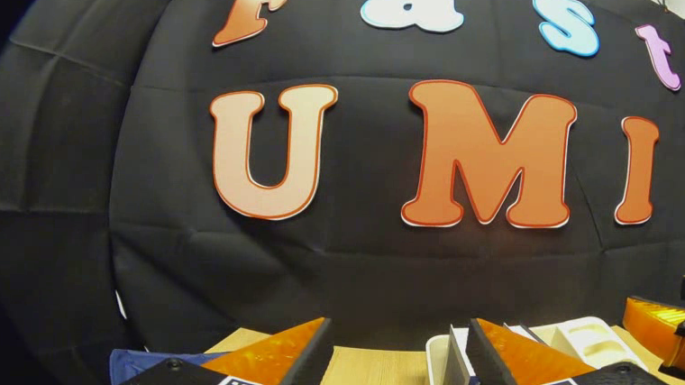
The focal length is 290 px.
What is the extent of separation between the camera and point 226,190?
24.91 inches

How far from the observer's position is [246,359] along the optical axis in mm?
92

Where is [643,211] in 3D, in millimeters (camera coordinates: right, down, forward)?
(738, 59, 419)

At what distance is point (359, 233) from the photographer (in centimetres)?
57.9

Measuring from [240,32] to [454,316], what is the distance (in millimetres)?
954

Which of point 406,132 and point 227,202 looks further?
point 227,202

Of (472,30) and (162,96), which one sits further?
(162,96)

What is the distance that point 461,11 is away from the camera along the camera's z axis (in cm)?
49.8

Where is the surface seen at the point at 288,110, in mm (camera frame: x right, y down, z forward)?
(-118, -193, 581)

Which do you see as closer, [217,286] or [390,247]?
[390,247]

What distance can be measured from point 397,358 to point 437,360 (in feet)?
0.764

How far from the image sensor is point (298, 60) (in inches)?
22.70

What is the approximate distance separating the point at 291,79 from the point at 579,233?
74.7 centimetres

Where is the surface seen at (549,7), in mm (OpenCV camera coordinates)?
(493, -550, 446)

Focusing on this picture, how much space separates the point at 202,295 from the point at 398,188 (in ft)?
2.067

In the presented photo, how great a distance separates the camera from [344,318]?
643mm

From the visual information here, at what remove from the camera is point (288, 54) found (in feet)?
1.908

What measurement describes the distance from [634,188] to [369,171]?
65.0 cm

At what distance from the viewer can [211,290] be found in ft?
2.278

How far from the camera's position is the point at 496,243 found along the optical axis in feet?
1.719

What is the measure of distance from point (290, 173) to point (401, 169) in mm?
226
